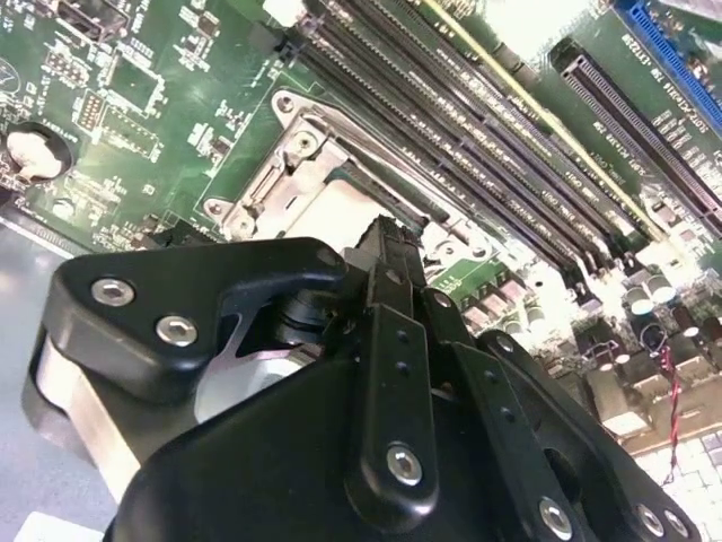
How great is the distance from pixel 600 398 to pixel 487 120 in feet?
0.479

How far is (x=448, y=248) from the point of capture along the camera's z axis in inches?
7.02

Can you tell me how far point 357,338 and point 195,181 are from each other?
11.4 centimetres

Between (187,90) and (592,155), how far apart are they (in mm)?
141

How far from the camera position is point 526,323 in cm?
20.4

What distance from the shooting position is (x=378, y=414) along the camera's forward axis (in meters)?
0.069

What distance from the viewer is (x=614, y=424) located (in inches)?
7.96

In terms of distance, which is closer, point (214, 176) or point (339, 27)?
point (339, 27)

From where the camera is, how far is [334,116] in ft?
0.497

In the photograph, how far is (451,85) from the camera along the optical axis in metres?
0.140

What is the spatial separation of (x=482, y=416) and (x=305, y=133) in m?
0.109

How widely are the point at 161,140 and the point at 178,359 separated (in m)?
0.127

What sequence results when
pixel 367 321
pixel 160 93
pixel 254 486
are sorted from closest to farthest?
pixel 254 486
pixel 367 321
pixel 160 93

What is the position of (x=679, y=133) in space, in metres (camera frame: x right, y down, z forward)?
(0.105, -0.044, 0.144)

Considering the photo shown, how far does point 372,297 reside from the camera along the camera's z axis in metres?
0.106

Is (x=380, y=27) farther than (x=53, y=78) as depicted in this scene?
No

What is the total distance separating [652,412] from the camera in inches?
8.05

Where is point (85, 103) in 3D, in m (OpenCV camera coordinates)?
(-0.099, -0.060, 0.160)

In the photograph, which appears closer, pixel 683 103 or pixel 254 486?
pixel 254 486

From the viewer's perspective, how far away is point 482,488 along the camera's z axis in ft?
0.236

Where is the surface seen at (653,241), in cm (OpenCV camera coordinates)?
(10.8, -1.0, 16.3)

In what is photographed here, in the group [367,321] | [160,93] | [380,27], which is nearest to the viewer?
[367,321]

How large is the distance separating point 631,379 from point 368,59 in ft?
0.597
